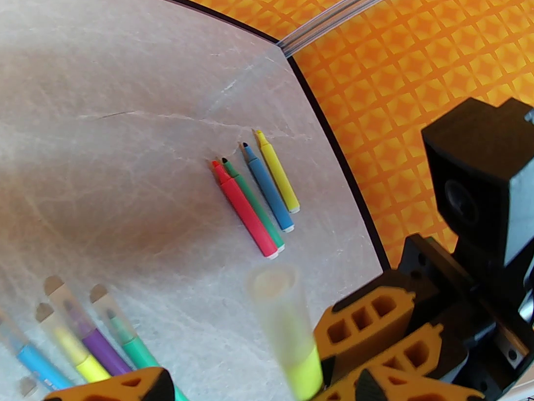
**One person says the yellow pen located at (266,147) is left of the translucent whitish pen cap located at (107,309) in the camera view; another says right. Which word did the mistaken person use: left or right?**
left

**In the image, which direction should the yellow pen located at (266,147) be nudged to increase its distance from the translucent whitish pen cap located at (107,309), right or left?**
right

**If this were one lens of a stereo pair, which would show the larger disparity between left and right images: the blue pen located at (259,171) or the translucent whitish pen cap located at (107,309)?**
the translucent whitish pen cap

**Does reaching the translucent whitish pen cap located at (107,309) with the camera take a longer move than reaching the yellow pen located at (266,147)?**
no

